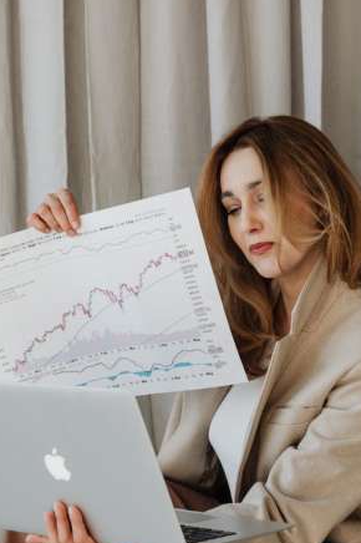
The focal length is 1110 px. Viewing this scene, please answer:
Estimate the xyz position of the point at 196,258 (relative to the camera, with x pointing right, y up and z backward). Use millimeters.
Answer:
(23, 19, -1641)

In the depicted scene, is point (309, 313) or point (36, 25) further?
point (36, 25)

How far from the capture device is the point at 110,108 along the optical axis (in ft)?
7.59

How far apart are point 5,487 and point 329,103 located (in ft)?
3.68

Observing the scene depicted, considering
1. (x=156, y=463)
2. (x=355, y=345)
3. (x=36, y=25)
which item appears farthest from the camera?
(x=36, y=25)

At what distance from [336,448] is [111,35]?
3.70 ft

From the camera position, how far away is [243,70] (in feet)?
7.28

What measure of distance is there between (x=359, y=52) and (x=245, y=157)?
0.54 metres

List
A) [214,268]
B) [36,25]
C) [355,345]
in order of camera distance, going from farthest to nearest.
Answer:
[36,25] → [214,268] → [355,345]

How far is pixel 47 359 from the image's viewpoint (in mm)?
1740

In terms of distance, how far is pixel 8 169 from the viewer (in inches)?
95.6

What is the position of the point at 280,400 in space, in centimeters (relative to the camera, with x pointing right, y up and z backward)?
(15, -20, -170)

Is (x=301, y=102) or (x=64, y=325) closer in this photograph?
(x=64, y=325)

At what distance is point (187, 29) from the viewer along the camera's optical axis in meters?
2.30

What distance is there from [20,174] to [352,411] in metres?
1.19

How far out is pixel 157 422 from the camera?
2.43 m

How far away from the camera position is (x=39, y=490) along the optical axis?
55.4 inches

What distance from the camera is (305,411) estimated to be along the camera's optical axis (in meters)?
1.64

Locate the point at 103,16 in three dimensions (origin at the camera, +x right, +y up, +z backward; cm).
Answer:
(-16, 52, -229)

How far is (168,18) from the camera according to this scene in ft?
7.46

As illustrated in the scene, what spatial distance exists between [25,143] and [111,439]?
1.30 metres

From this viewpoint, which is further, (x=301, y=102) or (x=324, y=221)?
(x=301, y=102)

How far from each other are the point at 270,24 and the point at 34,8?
1.71ft
